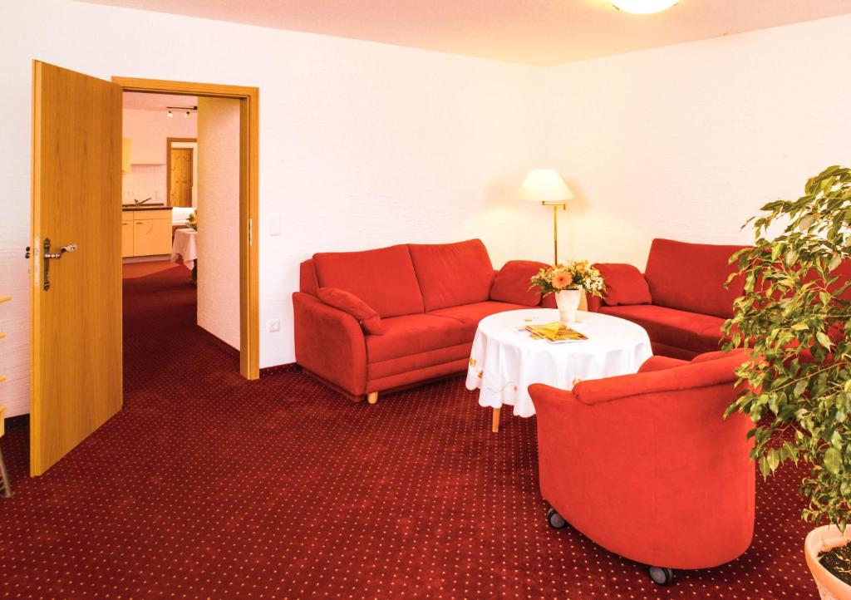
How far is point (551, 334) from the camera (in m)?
3.647
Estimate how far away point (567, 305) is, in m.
3.863
